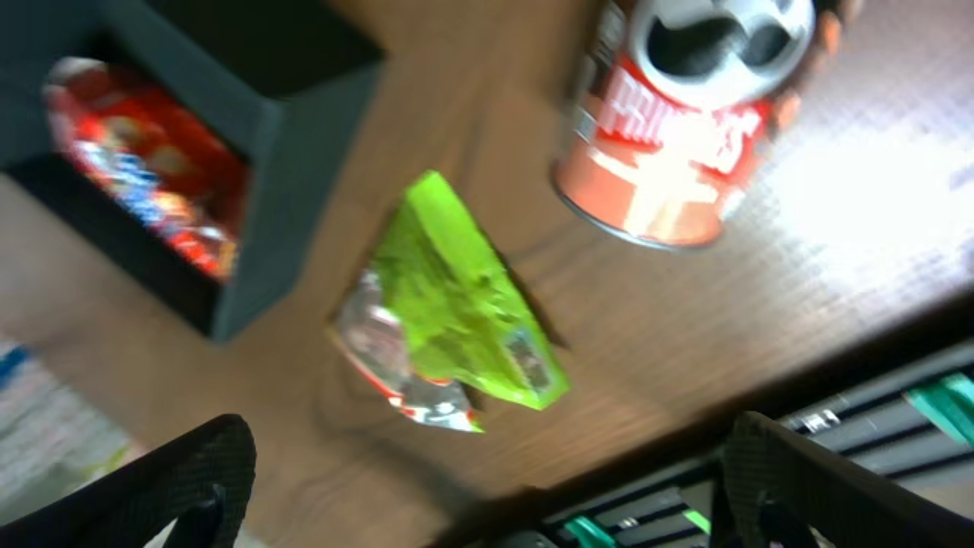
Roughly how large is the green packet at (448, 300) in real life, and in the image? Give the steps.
True size ~ 12.2 cm
Endpoints: (395, 214), (511, 401)
Size in pixels = sqrt((511 - 395)**2 + (401 - 214)**2) = 220 px
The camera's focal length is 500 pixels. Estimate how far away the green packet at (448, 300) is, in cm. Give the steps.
Distance = focal length * true size / size in pixels = 500 * 12.2 / 220 = 27.7 cm
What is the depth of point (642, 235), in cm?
15.6
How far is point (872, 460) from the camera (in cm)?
22.4
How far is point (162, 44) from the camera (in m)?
0.290
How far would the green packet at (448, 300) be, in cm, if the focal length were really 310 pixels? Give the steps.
Distance = focal length * true size / size in pixels = 310 * 12.2 / 220 = 17.2 cm
